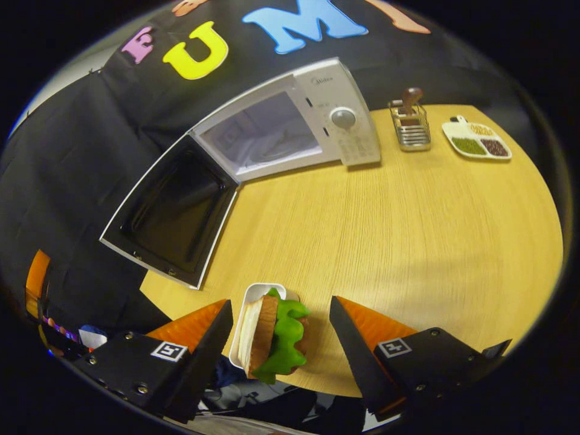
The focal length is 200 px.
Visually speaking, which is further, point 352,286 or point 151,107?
point 151,107

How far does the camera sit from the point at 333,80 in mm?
226

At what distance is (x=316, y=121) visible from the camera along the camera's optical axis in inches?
12.96

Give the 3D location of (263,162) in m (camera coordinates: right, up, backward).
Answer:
(-0.067, 0.159, -0.474)

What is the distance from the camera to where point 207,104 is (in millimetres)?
645

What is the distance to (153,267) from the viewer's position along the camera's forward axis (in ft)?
0.88

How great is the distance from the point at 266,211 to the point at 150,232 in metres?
0.24

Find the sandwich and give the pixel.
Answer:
(274, 335)

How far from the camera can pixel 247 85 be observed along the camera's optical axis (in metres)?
0.55

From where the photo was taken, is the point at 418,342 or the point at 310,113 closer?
the point at 418,342

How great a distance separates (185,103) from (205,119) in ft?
1.77

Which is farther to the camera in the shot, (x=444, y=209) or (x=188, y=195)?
(x=188, y=195)

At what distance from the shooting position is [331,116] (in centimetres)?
29.1

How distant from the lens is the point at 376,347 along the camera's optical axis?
0.223 ft

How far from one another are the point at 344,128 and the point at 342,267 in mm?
265

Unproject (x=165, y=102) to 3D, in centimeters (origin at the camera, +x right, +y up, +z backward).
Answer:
(-59.2, 64.4, -63.3)

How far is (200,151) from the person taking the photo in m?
0.41

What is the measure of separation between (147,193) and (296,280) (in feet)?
1.03
